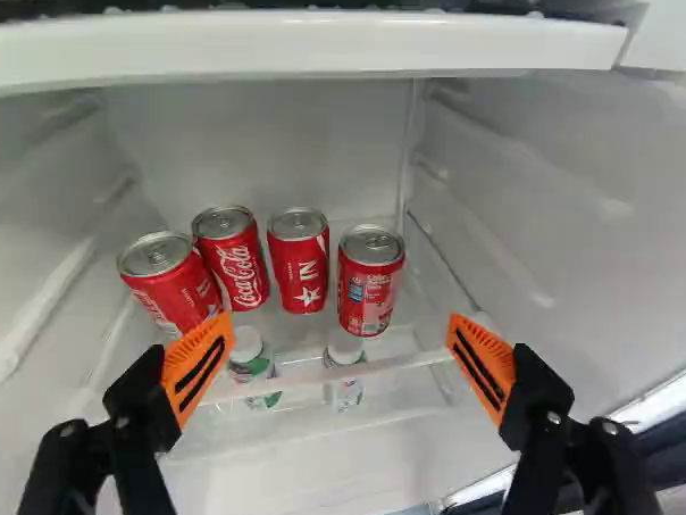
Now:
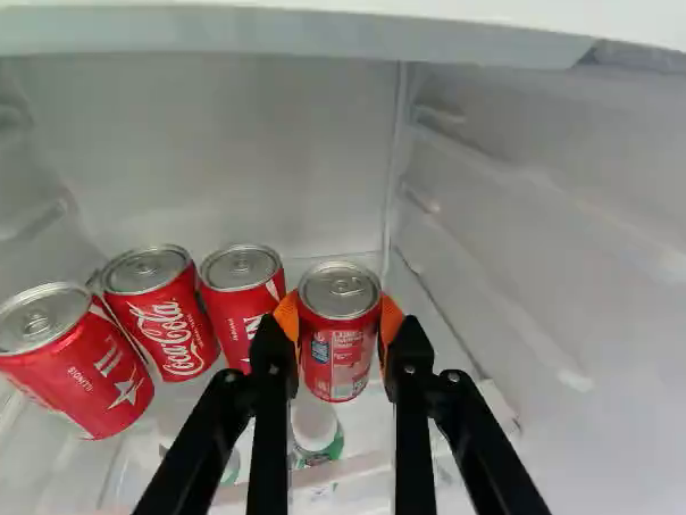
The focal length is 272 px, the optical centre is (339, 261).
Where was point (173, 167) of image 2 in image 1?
[220, 141]
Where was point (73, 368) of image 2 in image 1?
[184, 290]
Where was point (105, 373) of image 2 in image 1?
[202, 296]
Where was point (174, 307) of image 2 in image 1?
[245, 250]
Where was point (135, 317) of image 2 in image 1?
[219, 257]
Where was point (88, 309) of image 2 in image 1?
[191, 249]
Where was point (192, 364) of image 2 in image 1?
[253, 297]
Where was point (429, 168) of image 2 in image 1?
[441, 140]
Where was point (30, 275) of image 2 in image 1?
[118, 231]
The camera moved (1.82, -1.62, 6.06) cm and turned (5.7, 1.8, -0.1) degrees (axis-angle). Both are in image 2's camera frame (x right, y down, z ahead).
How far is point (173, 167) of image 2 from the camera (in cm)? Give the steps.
Match in image 1: (220, 141)
Lens distortion: small
Without the rotation = (220, 141) rotated by (-5.7, -1.8, 0.1) degrees = (215, 170)
Parallax in x = 215 - 173 = 42 px
Pixels from centre = 215 - 339 = -124 px
Depth = (focal length * move right - pixels from centre * move ahead) / parallax = (272 * 1.82 - (-124) * 6.06) / 42 = (495.04 - (-751.44)) / 42 = 1246.48 / 42 = 29.7 cm
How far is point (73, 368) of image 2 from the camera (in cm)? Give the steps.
Match in image 1: (184, 290)
Lens distortion: too large to triangulate
Depth by eye ~ 14.9 cm
